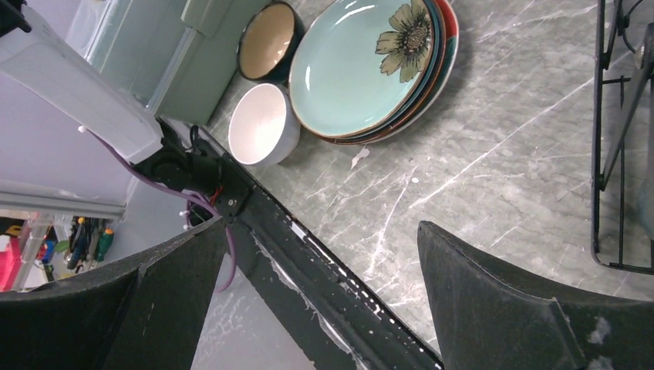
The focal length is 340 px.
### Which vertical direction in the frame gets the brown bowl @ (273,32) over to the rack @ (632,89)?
down

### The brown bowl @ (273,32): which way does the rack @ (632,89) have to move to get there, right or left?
left

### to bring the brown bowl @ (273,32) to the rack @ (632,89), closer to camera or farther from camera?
closer

